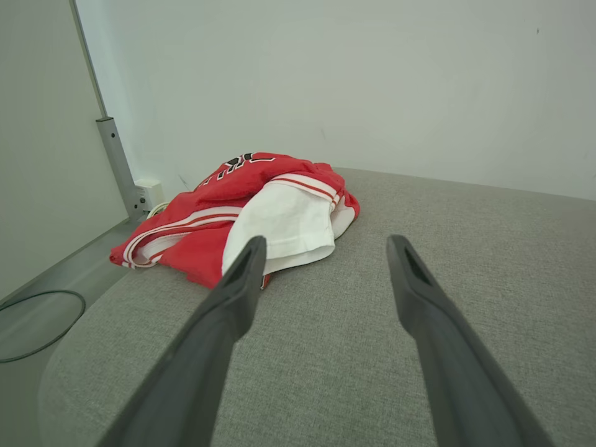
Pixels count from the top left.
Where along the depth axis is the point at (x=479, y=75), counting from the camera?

0.51 m

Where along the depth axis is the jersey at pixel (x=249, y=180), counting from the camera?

0.29 m

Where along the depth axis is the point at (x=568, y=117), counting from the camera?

0.48 m

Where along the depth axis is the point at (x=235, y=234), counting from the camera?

0.24 m

